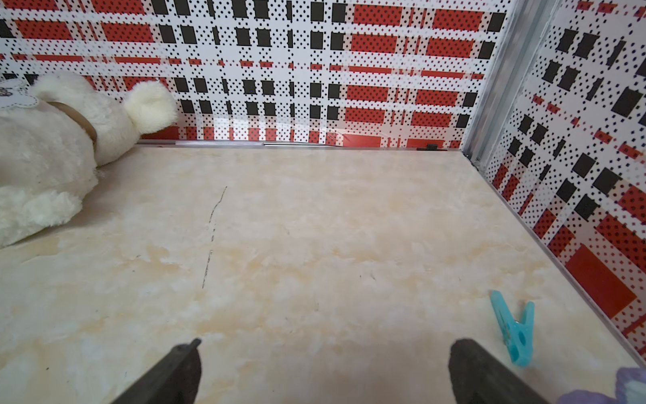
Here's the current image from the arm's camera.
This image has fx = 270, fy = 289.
[request] I need to know which of the surface at (227, 281) and the surface at (442, 218) is farther from the camera.
[reply] surface at (442, 218)
[request] Report the depth value at the surface at (441, 283). Measure in inches. Roughly is fine.
[reply] 10
[request] Check whether the white plush rabbit located at (17, 152) lies at a greater depth than the surface at (365, 100).
[reply] No.
[request] Distance, the surface at (442, 218) to the white plush rabbit located at (17, 152)? Measure in inches. Roughly is fine.
[reply] 17
